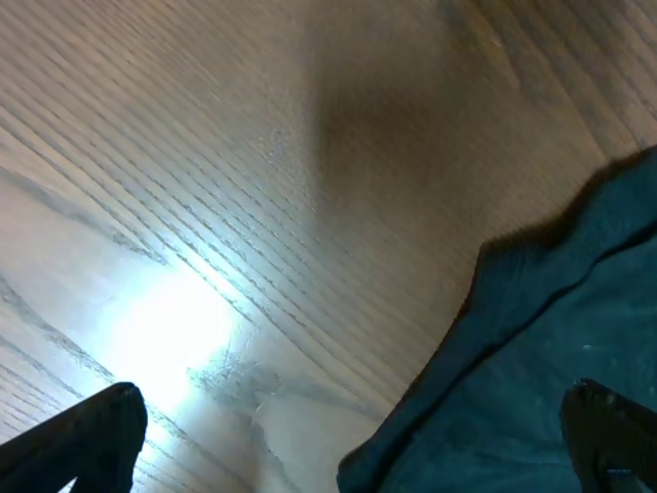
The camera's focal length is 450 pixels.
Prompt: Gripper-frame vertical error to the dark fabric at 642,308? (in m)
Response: down: 0.071 meters

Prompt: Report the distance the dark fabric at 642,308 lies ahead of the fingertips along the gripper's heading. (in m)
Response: about 0.142 meters

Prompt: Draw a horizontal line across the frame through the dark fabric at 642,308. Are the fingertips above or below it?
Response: below

